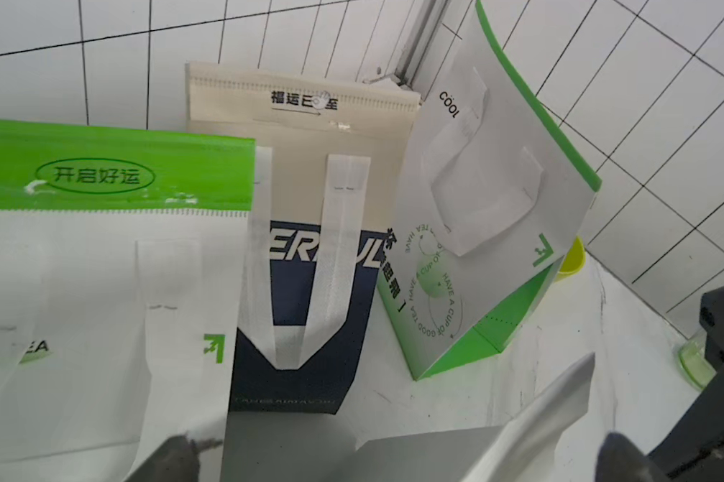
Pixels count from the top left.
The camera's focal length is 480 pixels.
Which way, and how far, should the hand shift sideways to be centered on the white bag located at column 71, row 235?

12.4 centimeters left

What's the camera depth reading for the white bag located at column 71, row 235?

19.1 centimeters

